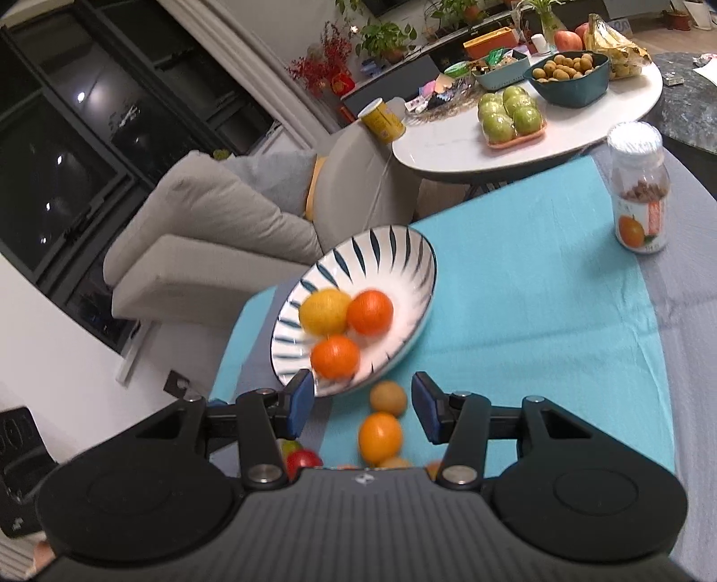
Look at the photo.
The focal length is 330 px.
| lens-to-point (563, 421) distance | 6.7 centimetres |
| real distance the kiwi seen at (388, 396) to the orange label seen at (639, 197) | 21.3 centimetres |
| the kiwi seen at (388, 396) distance from viewpoint | 21.9 centimetres |
| point (263, 146)–point (364, 11) distance | 117.6 centimetres |
| depth at point (171, 241) | 48.5 centimetres |
| point (141, 183) distance to camera | 112.7 centimetres |
| point (223, 83) vs the orange label seen at (639, 197) farther | point (223, 83) |
| larger camera distance point (467, 442) or point (263, 146) | point (263, 146) |
